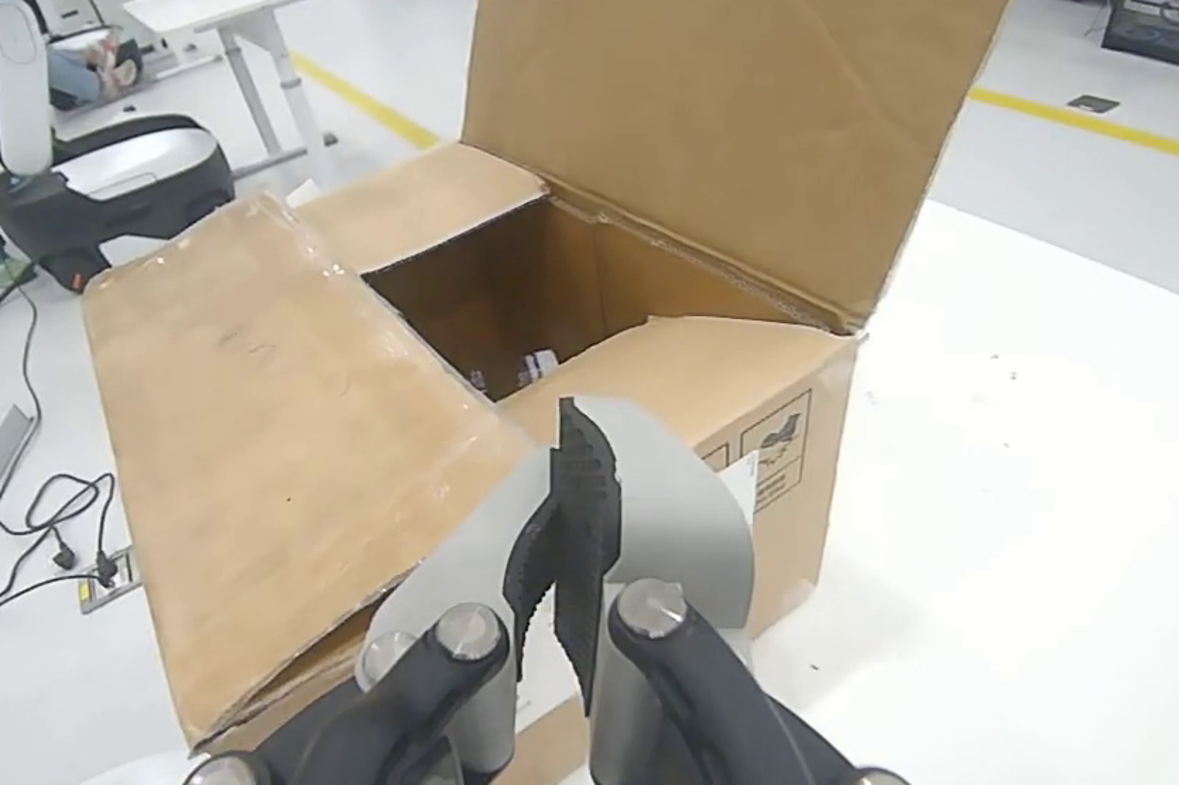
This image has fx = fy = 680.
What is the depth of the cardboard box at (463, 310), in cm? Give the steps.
Real size ~ 31.3 cm
Endpoints: (102, 392), (916, 209)
Size in pixels = sqrt((916 - 102)**2 + (392 - 209)**2) = 834 px
Depth = focal length * real size / size in pixels = 680 * 31.3 / 834 = 25.5 cm
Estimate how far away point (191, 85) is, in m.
3.645
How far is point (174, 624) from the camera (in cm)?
18.9
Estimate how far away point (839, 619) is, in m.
0.338
